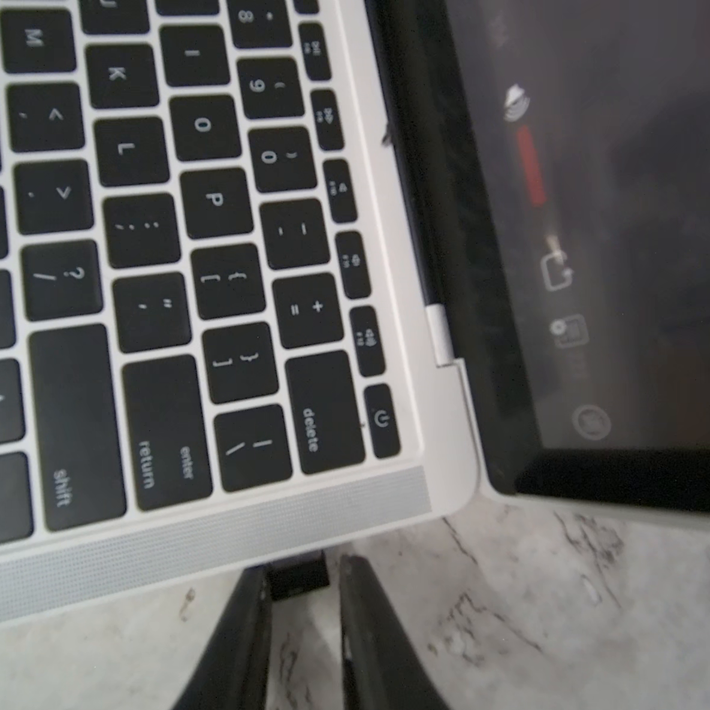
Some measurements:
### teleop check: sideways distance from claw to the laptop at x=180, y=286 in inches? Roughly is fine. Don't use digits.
One inch left

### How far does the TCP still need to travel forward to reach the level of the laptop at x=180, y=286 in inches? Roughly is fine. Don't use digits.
One inch

